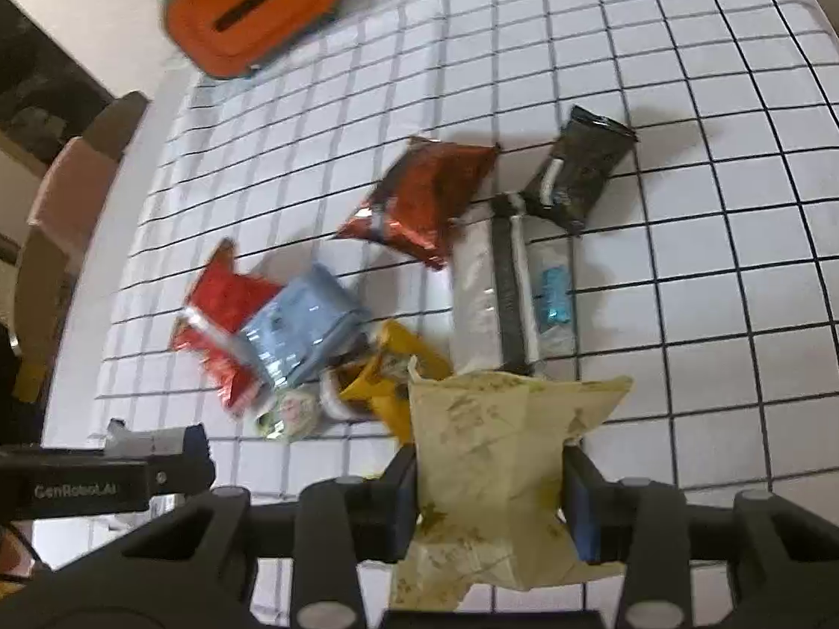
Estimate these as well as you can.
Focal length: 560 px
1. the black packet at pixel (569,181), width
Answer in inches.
It's about 1.5 in across.
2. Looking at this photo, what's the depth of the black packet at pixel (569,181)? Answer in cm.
That's 31.3 cm.
